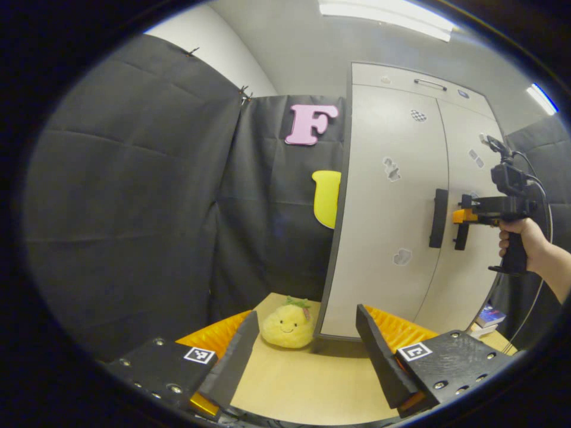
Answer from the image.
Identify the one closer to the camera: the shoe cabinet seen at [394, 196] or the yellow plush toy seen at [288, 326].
the shoe cabinet
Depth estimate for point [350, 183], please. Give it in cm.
45.6 centimetres
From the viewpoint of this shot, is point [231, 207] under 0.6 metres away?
nope
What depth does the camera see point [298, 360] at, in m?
0.459 metres
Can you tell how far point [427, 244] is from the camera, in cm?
38.8 centimetres
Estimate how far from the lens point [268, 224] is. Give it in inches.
41.8 inches
